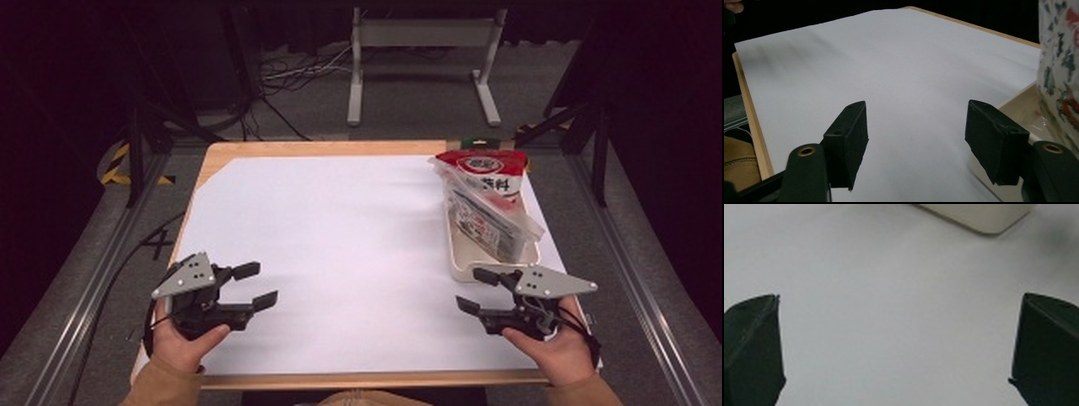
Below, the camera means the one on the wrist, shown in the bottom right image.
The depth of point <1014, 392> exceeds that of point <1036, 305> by 16.7 centimetres.
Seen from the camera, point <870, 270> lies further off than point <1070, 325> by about 26.2 centimetres.
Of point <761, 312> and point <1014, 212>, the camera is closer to point <761, 312>.
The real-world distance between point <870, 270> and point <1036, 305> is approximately 26.1 centimetres.
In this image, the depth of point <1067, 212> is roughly 52.1 centimetres.
